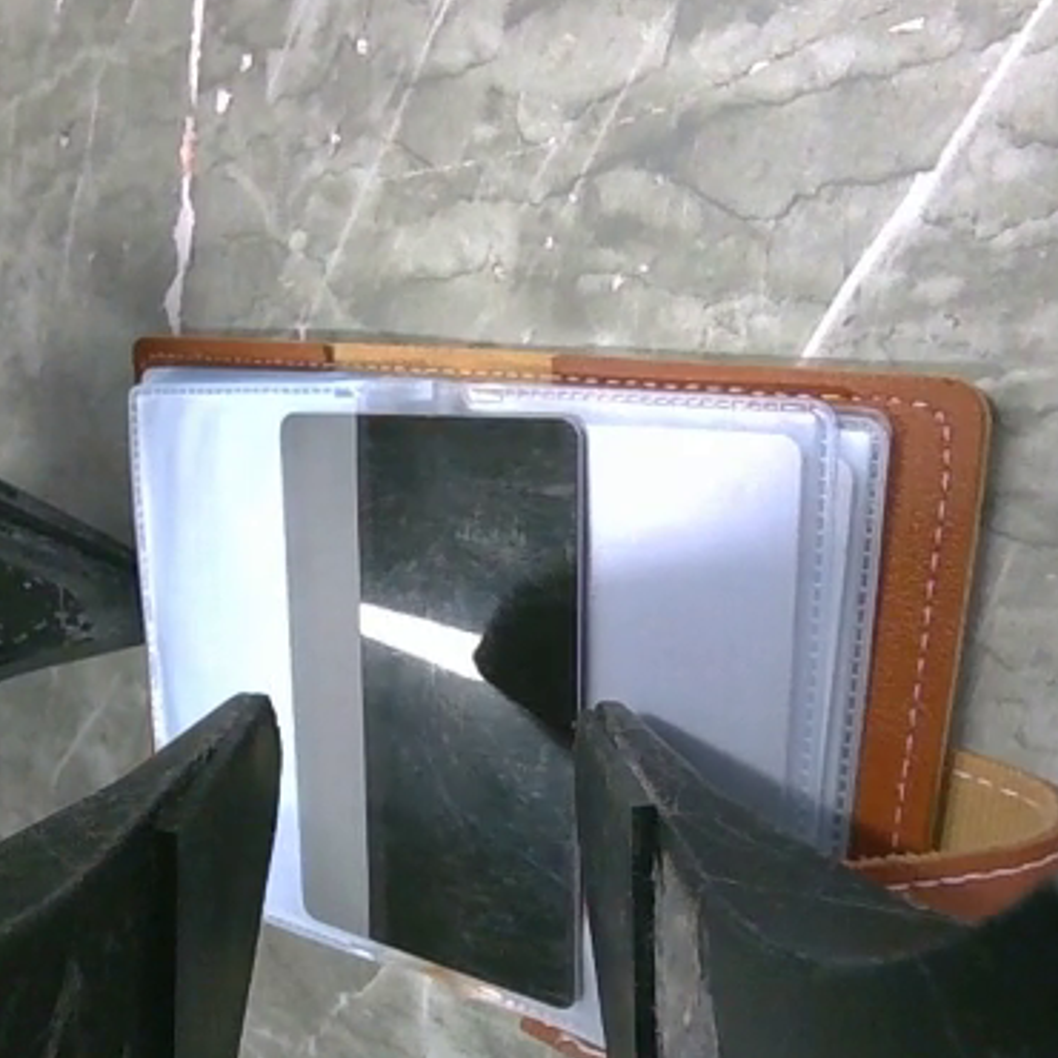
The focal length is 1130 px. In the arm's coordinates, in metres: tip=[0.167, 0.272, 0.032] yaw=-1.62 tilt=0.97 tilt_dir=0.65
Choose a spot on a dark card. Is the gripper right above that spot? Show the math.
Dark card: at (450, 684)
Where the gripper would land: (511, 693)
Offset right in the picture ≈ -0.011 m
Offset up in the picture ≈ -0.001 m
Picture right, in the arm's axes = (cos(yaw), sin(yaw)) = (cos(-1.62), sin(-1.62)) = (-0.049, -0.999)
Picture up, in the arm's axes = (-sin(yaw), cos(yaw)) = (0.999, -0.049)
Move = offset right * picture right + offset up * picture up = -0.011 * (-0.049, -0.999) + (-0.001) * (0.999, -0.049) = (0.000, 0.011) m
Target = tip + move = (0.167, 0.272) + (0.000, 0.011) = (0.167, 0.283) m
Distance to move = sqrt(0.000^2 + 0.011^2) = 0.011 m
Lined up (within 0.02 m)? 0.011 < 0.02, so yes
